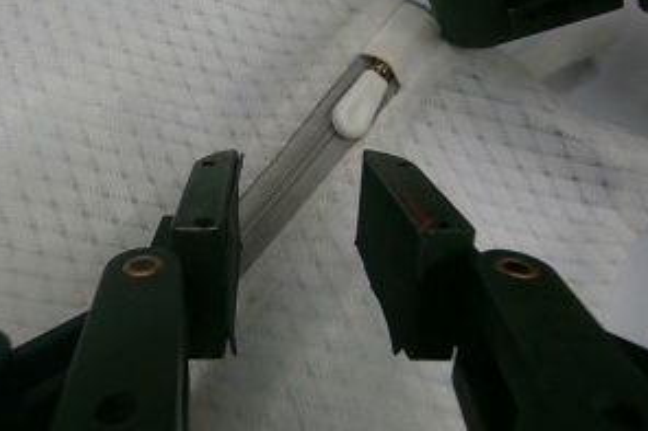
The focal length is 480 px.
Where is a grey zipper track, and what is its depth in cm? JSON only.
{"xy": [281, 189], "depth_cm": 12.7}
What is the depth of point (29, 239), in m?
0.12
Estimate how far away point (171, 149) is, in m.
0.13
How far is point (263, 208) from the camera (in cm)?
12.5
